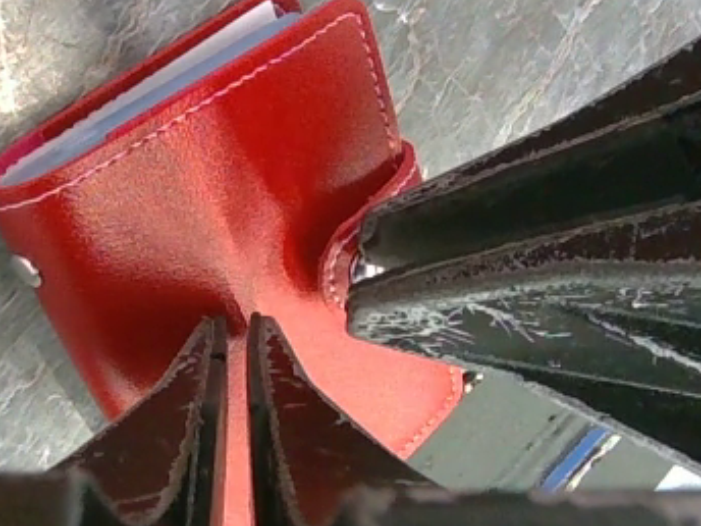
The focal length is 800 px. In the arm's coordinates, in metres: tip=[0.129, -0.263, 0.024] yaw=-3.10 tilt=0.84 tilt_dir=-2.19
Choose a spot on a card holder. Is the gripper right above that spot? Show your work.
Card holder: pixel (214, 194)
Where the gripper would land: (185, 315)
Offset right in the image: about -0.004 m
Offset up in the image: about 0.028 m
Image right, in the arm's axes = (cos(yaw), sin(yaw)) = (cos(-3.10), sin(-3.10)) = (-0.999, -0.042)
Image up, in the arm's axes = (-sin(yaw), cos(yaw)) = (0.042, -0.999)
Move = offset right * image right + offset up * image up = -0.004 * (-0.999, -0.042) + 0.028 * (0.042, -0.999) = (0.005, -0.028) m
New position = tip + move = (0.129, -0.263) + (0.005, -0.028) = (0.134, -0.291) m
Distance to move = sqrt(0.005^2 + (-0.028)^2) = 0.028 m
Lined up (within 0.02 m)? 0.028 >= 0.02, so no
